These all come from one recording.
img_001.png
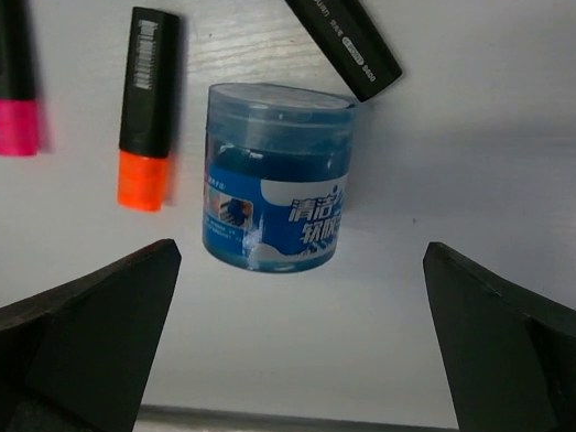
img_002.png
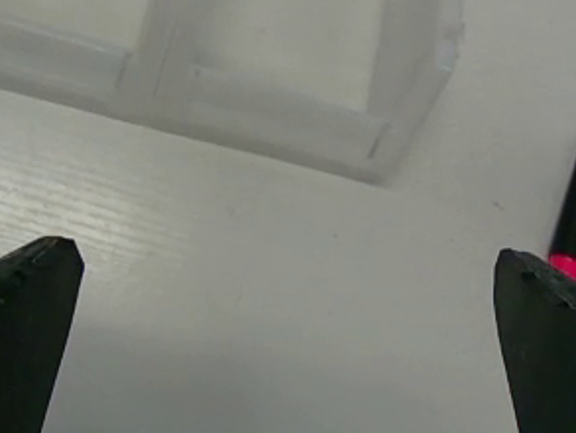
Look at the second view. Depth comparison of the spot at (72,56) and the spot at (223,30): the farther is the spot at (223,30).
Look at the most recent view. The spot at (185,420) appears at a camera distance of 14.4 in.
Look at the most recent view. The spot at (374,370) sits 15.4 in from the camera.
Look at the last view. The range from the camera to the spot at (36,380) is 5.3 in.
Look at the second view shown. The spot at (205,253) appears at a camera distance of 14.8 in.
